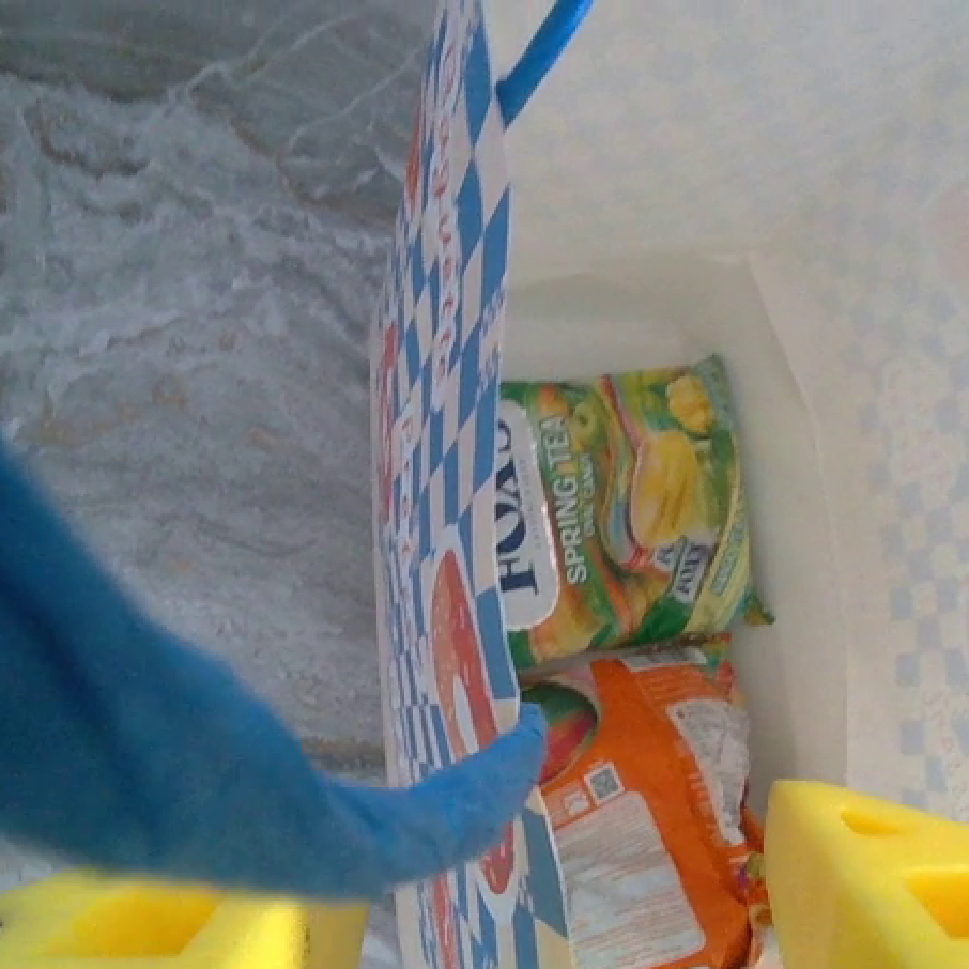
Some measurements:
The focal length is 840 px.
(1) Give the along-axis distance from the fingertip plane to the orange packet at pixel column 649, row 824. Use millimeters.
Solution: about 162 millimeters
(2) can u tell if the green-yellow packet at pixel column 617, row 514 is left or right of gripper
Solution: right
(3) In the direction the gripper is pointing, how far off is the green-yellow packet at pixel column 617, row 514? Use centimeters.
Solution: about 25.3 centimeters
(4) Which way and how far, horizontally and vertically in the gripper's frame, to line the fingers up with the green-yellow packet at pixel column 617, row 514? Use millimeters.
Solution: right: 23 millimeters, then down: 82 millimeters
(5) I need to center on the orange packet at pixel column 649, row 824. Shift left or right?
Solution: right
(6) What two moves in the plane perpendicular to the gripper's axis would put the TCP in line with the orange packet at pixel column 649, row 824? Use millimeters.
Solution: right: 33 millimeters, then down: 165 millimeters
